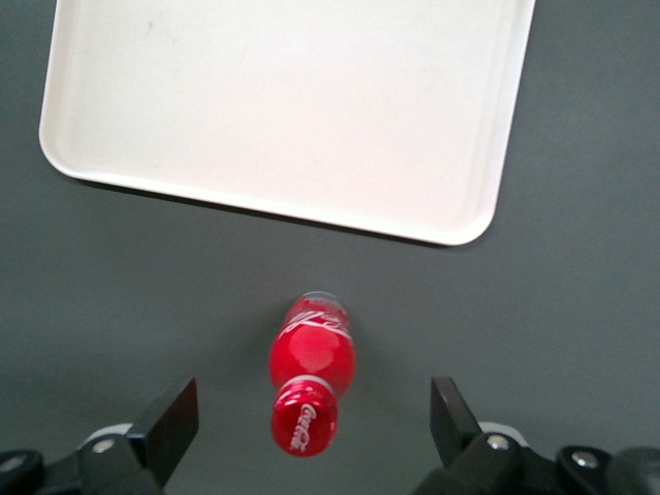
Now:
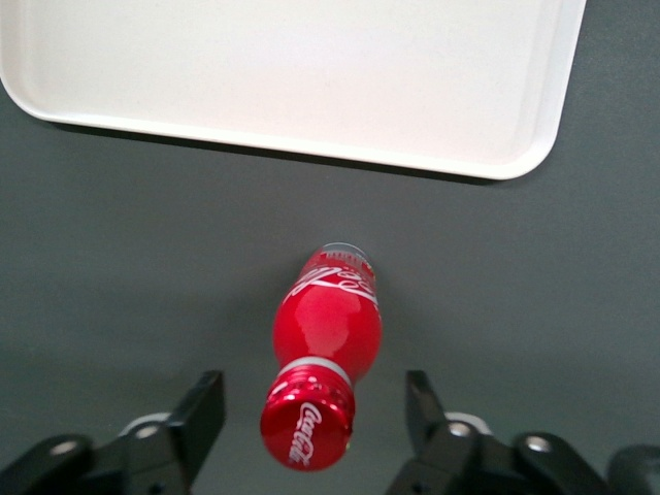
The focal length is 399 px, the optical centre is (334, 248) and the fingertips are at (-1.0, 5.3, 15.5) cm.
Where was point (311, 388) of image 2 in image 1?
[308, 394]
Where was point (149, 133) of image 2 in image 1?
[162, 193]
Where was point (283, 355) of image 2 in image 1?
[281, 377]
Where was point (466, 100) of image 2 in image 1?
[424, 181]
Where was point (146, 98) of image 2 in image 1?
[163, 164]
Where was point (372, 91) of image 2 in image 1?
[351, 169]
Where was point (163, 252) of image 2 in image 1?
[164, 293]
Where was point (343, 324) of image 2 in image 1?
[328, 353]
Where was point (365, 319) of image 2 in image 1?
[344, 351]
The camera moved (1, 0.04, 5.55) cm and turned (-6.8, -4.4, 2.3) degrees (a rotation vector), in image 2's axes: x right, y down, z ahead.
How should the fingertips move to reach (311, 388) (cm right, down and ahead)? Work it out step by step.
Match in image 1: (308, 394)
Lens distortion: small
With the camera's turn undone = (308, 394) rotated by (6.8, 4.4, -2.3) degrees = (344, 342)
Disparity in y = 342 − 388 = -46 px
Pixels from centre = 342 − 248 = 94 px
Depth = (focal length × move down − pixels from centre × move ahead) / disparity = (399 × 0.04 − 94 × 5.55) / (-46) = (15.96 − 521.7) / (-46) = -505.74 / (-46) = 11.0 cm
Right of the camera = (x − centre x) × depth / focal length = (311 − 334) × 11.0 / 399 = -0.6 cm
Down from the camera = (y − centre y) × depth / focal length = (388 − 248) × 11.0 / 399 = 3.9 cm
Offset = (right, down, depth) − fingertips = (-0.6, 3.9, 11.0) − (-1.0, 5.3, 15.5) = (0.4, -1.4, -4.5) cm
Between the fingers? no
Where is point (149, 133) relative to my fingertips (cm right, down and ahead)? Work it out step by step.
Match in image 1: (162, 193)
Lens distortion: small
With the camera's turn undone = (162, 193) rotated by (6.8, 4.4, -2.3) degrees = (191, 152)
Disparity in x = 191 − 149 = 42 px
Pixels from centre = 191 − 334 = -143 px
Depth = (focal length × move right − pixels from centre × move ahead) / disparity = (399 × 1 − (-143) × 5.55) / 42 = (399 − (-793.65)) / 42 = 1192.65 / 42 = 28.4 cm
Right of the camera ≈ -13.3 cm
Down from the camera ≈ -8.2 cm
Offset = (right, down, depth) − fingertips = (-13.3, -8.2, 28.4) − (-1.0, 5.3, 15.5) = (-12.3, -13.5, 12.9) cm
Between the fingers? no
